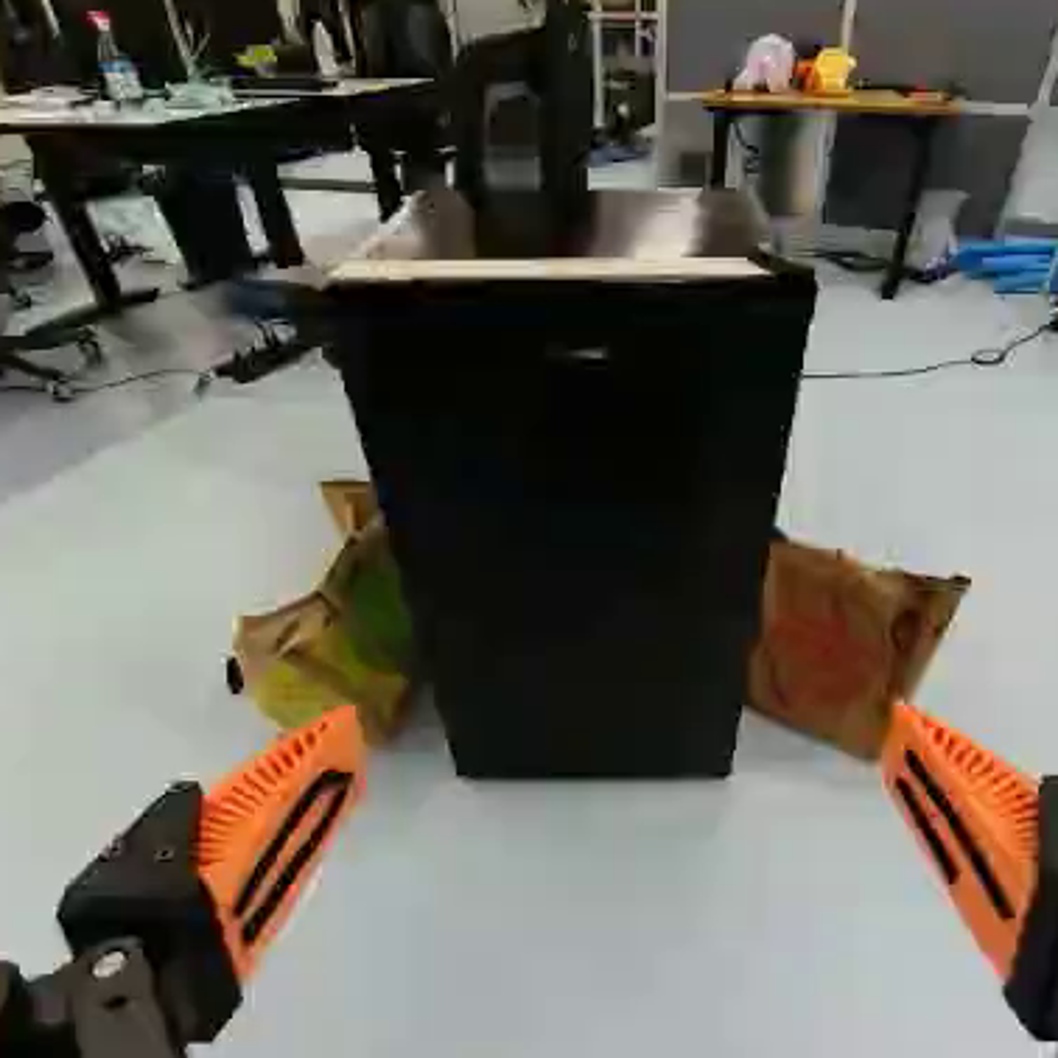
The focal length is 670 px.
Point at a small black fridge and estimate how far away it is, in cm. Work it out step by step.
Location: (577, 533)
Endpoints: (374, 482), (777, 485)
Size in pixels = √((777 - 374)² + (485 - 482)²) = 403 px
Actual size ≈ 44.2 cm
Distance from the camera = focal length × actual size / size in pixels = 670 × 44.2 / 403 = 73.5 cm
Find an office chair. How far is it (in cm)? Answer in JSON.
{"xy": [527, 46], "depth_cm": 96.3}
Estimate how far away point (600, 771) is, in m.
1.083
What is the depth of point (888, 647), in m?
1.070
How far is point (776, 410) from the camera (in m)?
0.675
